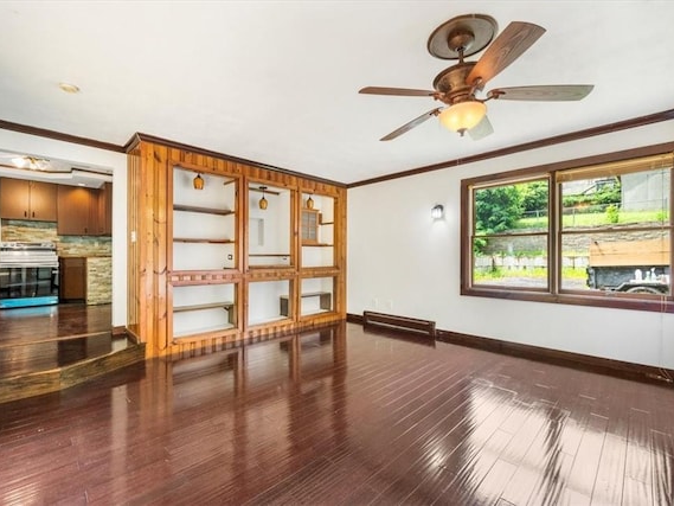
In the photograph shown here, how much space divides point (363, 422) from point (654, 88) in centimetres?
373

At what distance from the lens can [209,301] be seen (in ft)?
16.1

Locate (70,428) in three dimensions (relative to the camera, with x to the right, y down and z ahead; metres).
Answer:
(-1.92, 1.26, 2.30)

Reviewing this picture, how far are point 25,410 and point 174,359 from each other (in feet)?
4.67

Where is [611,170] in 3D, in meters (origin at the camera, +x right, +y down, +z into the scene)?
(3.14, -0.95, 3.71)

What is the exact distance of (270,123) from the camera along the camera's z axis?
11.4 feet

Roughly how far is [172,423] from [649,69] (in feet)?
14.8

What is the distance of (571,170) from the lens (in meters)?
3.93

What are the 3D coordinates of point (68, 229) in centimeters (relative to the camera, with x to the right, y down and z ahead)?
(-559, -49, 663)

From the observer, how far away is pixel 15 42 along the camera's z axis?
6.96ft

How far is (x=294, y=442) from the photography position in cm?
215

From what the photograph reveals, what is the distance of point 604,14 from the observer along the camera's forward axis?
1.93 m

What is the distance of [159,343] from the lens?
398cm

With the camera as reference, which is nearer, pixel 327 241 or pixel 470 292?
pixel 470 292

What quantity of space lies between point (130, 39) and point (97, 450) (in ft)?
8.75

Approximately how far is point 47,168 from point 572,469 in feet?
27.7

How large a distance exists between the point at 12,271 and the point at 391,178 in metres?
7.09

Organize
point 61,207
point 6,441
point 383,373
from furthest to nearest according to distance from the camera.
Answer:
point 61,207 > point 383,373 > point 6,441

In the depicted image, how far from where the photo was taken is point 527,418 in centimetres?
250

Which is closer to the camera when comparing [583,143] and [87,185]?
[583,143]

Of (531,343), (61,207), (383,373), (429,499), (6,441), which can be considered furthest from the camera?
(61,207)

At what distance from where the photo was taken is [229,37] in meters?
2.07

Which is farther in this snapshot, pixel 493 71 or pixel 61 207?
pixel 61 207
